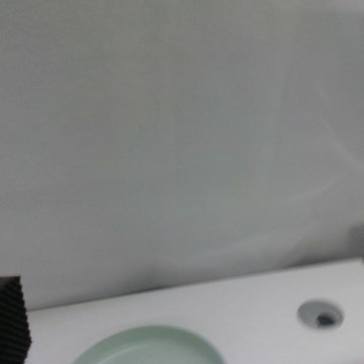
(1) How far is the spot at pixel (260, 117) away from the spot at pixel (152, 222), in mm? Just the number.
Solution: 202
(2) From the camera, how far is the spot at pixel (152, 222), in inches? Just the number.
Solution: 24.7
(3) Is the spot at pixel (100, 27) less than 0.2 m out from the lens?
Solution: No
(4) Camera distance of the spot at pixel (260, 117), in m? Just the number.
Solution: 0.594
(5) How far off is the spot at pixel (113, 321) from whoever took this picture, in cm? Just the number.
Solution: 60.0
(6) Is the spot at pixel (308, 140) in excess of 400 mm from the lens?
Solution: Yes
